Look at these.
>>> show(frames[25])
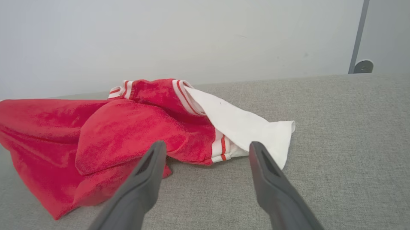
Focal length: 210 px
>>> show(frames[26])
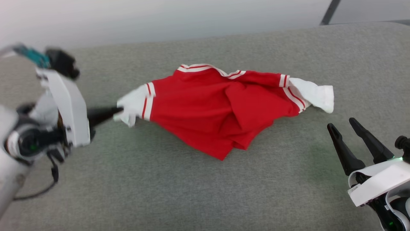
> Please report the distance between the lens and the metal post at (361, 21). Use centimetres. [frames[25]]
The metal post at (361, 21) sits about 45.8 cm away.
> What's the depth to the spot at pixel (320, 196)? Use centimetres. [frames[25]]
It's 19.4 cm away.
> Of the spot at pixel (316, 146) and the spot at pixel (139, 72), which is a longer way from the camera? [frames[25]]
the spot at pixel (139, 72)
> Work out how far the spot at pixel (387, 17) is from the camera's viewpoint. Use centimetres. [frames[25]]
47.9 cm.
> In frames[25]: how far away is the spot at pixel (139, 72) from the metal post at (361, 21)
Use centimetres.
It comes to 58.1 cm.
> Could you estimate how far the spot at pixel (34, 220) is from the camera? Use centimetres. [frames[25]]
Around 23.9 cm.
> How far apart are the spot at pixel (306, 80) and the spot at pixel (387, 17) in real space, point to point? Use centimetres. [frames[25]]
That's roughly 33.5 cm.
